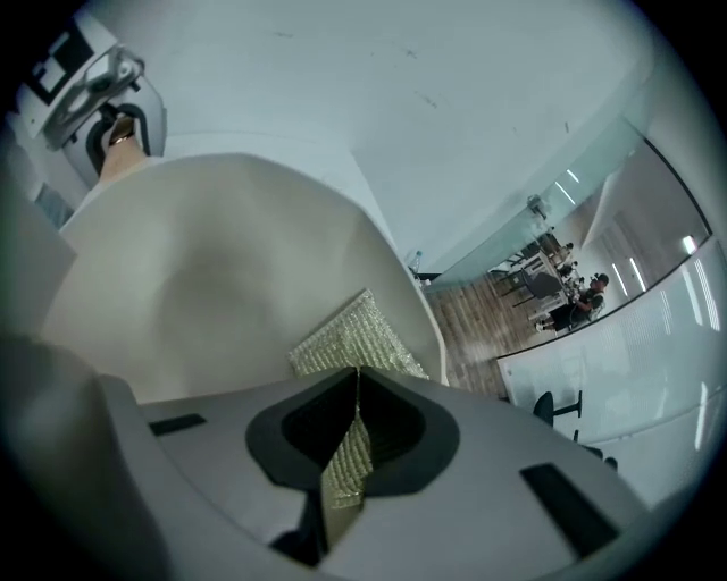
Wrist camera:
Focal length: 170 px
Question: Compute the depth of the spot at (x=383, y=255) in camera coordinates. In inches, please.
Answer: 5.5 inches

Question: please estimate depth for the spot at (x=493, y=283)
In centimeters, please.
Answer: 219.3 centimeters

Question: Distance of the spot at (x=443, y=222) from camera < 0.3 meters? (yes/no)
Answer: No

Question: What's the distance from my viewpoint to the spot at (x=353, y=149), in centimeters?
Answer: 42.3 centimeters

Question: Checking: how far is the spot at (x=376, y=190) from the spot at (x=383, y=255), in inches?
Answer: 21.4 inches

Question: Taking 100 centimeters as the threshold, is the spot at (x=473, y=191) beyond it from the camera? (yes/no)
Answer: No

